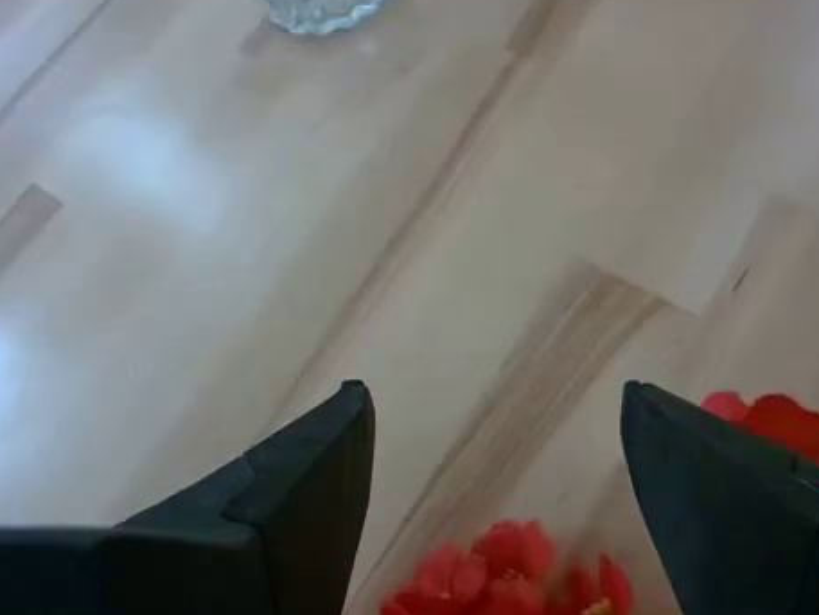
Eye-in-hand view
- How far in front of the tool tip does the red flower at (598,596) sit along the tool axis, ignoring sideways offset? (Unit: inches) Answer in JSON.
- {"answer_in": 0.8}
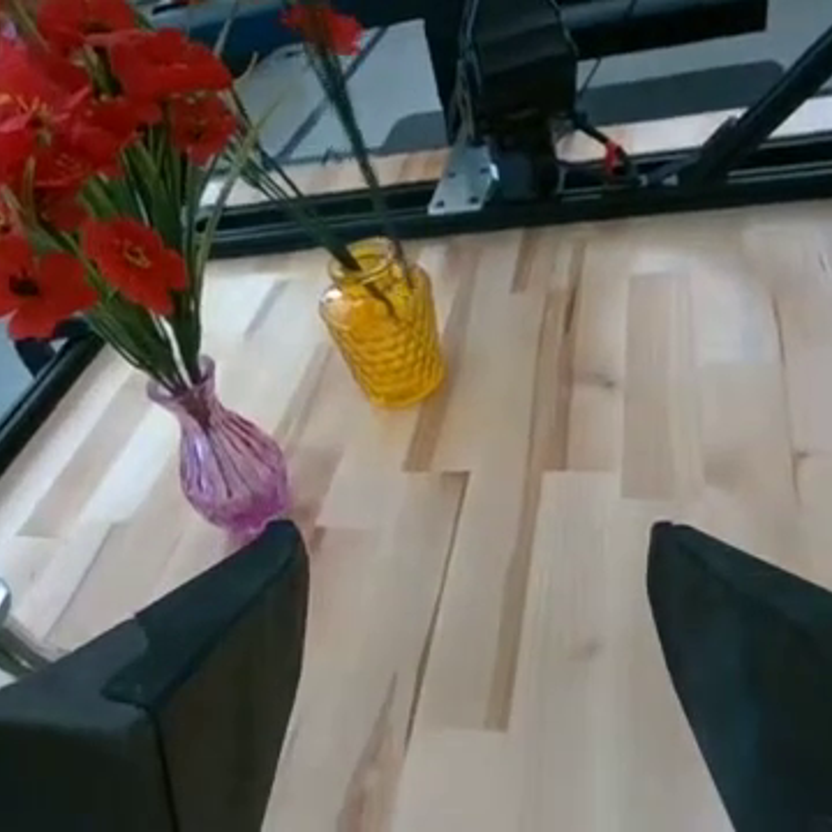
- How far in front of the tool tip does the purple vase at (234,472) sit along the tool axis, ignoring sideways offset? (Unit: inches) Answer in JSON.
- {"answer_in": 11.2}
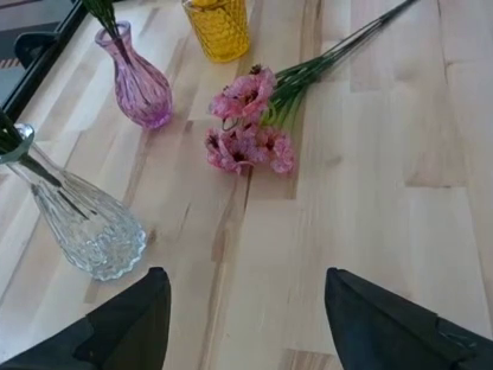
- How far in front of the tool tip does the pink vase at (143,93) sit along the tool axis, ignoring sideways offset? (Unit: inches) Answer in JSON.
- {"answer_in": 13.0}
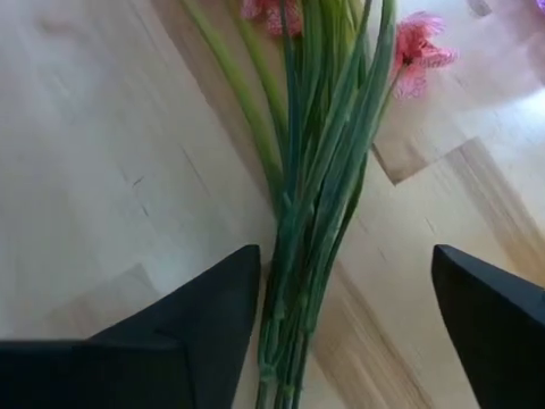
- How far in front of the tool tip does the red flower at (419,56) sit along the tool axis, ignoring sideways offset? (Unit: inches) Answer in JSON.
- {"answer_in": 2.1}
